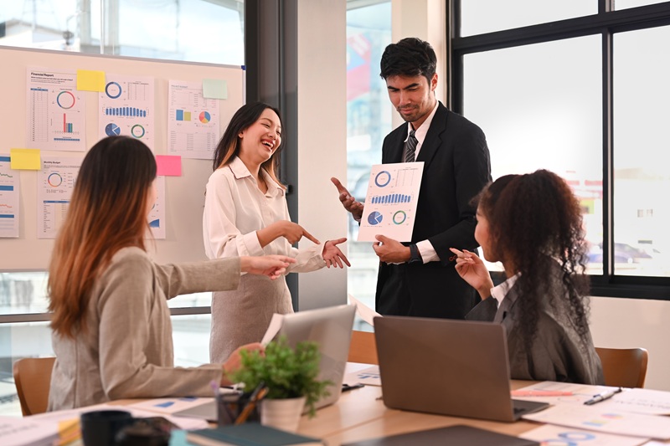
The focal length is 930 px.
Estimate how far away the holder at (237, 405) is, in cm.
181.4
